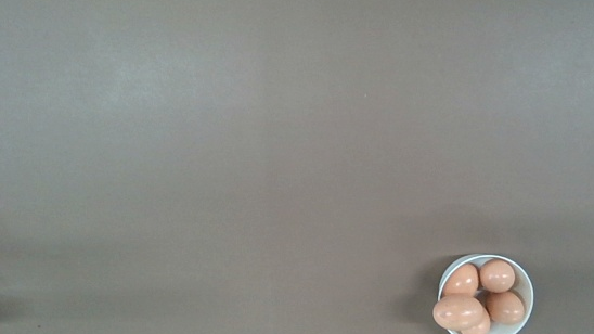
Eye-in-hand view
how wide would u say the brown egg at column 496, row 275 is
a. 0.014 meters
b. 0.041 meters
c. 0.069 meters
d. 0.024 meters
b.

